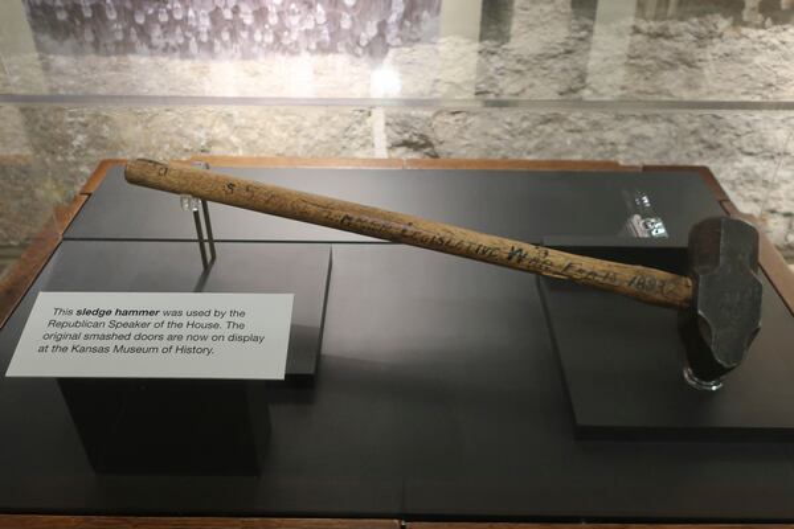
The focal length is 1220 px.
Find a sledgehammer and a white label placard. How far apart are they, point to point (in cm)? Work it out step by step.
Sledgehammer: at (696, 292), depth ≈ 136.9 cm
White label placard: at (156, 335), depth ≈ 129.1 cm
Offset across the image ≈ 59.2 cm
Depth offset = 136.9 − 129.1 = 7.8 cm
Distance = √(offset across the image² + depth offset²) = √(59.2² + 7.8²) = 59.7 cm
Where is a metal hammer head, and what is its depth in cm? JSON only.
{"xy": [720, 299], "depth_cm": 135.6}
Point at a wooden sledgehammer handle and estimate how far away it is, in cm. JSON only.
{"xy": [414, 232], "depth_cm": 142.2}
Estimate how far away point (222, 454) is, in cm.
132.5
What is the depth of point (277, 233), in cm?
165.5
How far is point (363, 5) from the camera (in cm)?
186.6
